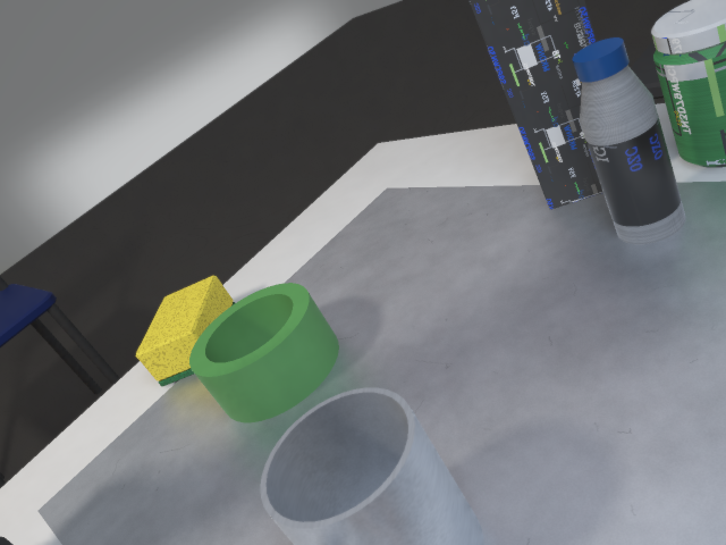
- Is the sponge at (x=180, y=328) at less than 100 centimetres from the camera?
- Yep
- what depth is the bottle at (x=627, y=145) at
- Around 40.2 centimetres
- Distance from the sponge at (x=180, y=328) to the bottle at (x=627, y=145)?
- Around 38.4 centimetres
